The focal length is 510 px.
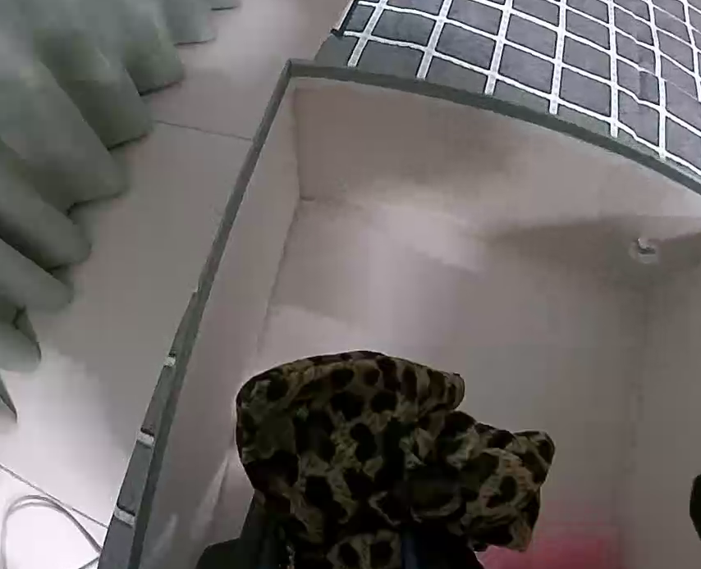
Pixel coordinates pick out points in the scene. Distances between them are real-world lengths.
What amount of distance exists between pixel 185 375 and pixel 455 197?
15.2 centimetres

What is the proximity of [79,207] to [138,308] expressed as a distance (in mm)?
265

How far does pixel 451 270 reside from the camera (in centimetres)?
24.7

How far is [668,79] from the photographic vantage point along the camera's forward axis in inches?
12.54

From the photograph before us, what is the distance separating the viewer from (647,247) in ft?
0.705

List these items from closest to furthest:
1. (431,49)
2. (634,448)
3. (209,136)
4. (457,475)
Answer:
(457,475) → (634,448) → (431,49) → (209,136)

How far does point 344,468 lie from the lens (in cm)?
9.1

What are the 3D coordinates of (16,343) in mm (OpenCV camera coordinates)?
(-564, 75, 714)

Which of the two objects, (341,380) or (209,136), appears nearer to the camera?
(341,380)

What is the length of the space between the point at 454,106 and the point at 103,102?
80.6 cm

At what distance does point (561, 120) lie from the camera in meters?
0.169

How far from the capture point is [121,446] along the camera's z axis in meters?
0.731

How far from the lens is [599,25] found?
33.0cm

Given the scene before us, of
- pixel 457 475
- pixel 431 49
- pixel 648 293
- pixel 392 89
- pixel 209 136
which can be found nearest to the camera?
pixel 457 475

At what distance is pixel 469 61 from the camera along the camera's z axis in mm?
302

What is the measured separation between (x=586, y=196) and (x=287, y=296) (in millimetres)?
144

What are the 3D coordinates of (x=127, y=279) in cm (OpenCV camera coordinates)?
(-38.9, -2.0, 82.8)

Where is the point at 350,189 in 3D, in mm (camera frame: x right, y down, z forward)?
(0, -47, 246)

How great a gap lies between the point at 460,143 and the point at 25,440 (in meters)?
0.870

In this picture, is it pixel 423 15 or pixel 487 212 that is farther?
pixel 423 15

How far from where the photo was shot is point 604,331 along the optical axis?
0.787 ft

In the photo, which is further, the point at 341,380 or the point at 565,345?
the point at 565,345

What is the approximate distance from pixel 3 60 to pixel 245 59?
0.587 meters
